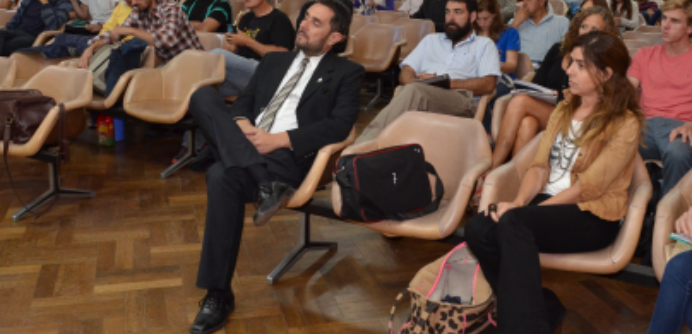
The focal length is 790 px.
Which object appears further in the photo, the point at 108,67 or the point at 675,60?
the point at 108,67

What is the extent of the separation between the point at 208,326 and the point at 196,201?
1596mm

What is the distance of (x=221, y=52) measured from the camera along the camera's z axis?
493cm

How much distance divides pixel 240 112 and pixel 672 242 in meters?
1.88

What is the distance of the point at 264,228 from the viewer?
13.1ft

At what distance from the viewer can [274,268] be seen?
3492 mm

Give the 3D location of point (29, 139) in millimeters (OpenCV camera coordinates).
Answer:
(-1595, -142, 4105)

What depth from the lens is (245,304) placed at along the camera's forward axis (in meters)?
3.16

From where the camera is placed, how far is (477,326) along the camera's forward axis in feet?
8.38

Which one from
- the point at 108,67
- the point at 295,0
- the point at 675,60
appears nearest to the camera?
the point at 675,60

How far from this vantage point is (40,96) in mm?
4173

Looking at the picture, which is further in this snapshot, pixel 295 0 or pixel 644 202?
pixel 295 0

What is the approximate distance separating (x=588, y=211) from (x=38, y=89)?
3128 millimetres

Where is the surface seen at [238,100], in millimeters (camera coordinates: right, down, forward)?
(-472, -297, 3522)

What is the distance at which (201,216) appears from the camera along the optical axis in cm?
417

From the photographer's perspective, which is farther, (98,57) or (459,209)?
(98,57)

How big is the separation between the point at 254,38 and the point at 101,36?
102 cm

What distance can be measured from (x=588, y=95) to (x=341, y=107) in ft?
3.51

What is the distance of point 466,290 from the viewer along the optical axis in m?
2.69

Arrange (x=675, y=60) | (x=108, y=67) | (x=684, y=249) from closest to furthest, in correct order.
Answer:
1. (x=684, y=249)
2. (x=675, y=60)
3. (x=108, y=67)

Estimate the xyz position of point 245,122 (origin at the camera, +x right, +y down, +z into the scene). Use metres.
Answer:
(-0.42, -0.19, 3.32)

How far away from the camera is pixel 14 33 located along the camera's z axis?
6.56m

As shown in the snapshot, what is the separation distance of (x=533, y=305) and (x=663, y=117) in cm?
166
